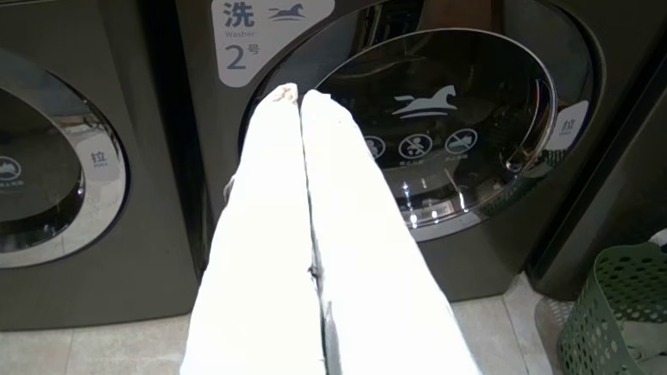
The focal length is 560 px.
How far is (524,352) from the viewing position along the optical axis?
4.447 feet

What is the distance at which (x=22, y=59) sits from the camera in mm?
695

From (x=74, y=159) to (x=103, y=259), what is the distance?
11.46 inches

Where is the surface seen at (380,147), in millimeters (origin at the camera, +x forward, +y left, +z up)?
(930, -73, 65)

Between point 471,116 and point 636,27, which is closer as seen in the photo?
point 636,27

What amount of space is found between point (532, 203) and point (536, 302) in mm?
403

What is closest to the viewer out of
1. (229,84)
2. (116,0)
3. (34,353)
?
(116,0)

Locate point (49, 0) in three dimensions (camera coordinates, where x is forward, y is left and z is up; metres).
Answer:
(0.637, 0.344, 0.228)

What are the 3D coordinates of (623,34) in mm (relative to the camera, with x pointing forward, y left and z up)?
(830, -393, 211)

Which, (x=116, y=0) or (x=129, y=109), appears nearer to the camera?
(x=116, y=0)

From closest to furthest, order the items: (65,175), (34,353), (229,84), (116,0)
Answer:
(116,0) → (229,84) → (65,175) → (34,353)

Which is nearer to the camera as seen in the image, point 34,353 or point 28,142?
point 28,142

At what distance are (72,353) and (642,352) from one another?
1244 mm

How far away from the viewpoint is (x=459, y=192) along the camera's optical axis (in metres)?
1.065

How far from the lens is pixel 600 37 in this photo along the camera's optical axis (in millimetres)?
823

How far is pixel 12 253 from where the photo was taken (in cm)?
100.1

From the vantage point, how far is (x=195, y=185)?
1057mm

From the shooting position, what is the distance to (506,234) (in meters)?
1.197

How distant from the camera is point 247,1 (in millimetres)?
677

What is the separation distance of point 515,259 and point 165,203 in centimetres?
75.0

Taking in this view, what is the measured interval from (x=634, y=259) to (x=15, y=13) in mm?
1160

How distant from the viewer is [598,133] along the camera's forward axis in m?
1.007

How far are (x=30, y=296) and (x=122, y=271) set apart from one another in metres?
0.221
